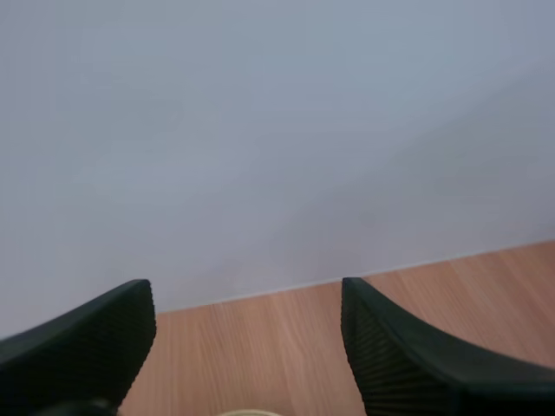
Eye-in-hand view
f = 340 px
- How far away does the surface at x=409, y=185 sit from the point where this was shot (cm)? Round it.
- around 34 centimeters
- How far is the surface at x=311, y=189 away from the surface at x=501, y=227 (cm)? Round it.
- around 31 centimeters
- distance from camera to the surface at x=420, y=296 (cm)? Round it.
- around 45 centimeters
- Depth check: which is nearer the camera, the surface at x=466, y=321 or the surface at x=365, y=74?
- the surface at x=365, y=74
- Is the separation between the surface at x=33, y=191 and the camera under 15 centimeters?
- no
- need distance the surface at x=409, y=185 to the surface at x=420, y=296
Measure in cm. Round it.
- around 19 centimeters
